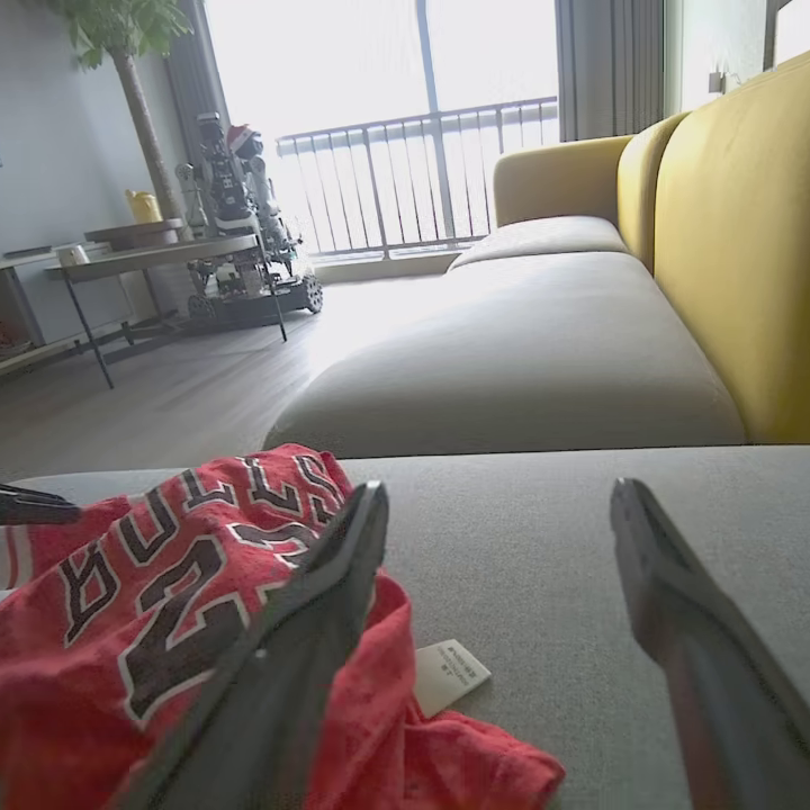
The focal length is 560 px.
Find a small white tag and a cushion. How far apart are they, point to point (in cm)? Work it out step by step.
Small white tag: pixel (451, 671), depth ≈ 23.3 cm
Cushion: pixel (551, 363), depth ≈ 66.7 cm
Difference across the image ≈ 18.2 cm
Depth difference = 66.7 − 23.3 = 43.4 cm
Distance = √(difference across the image² + depth difference²) = √(18.2² + 43.4²) = 47.1 cm
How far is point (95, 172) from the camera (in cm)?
268.6
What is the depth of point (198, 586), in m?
0.206
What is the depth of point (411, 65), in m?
3.180
